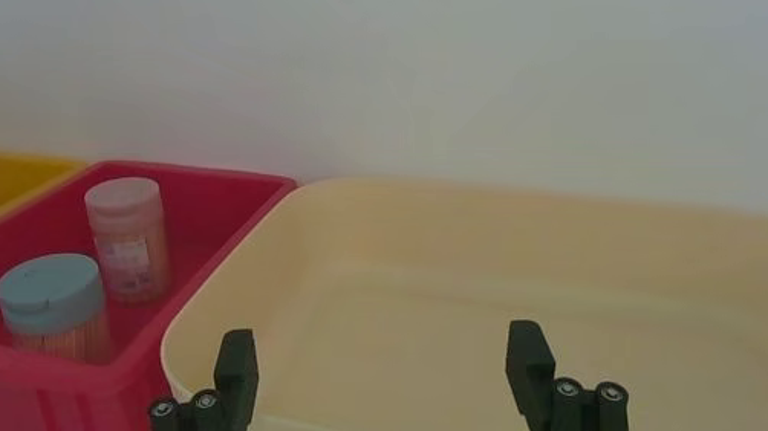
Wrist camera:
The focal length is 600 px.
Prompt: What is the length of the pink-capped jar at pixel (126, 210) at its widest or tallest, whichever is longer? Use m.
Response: roughly 0.088 m

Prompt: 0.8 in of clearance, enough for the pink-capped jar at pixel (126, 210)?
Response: nope

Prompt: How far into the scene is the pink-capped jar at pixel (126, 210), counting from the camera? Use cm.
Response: roughly 39.8 cm

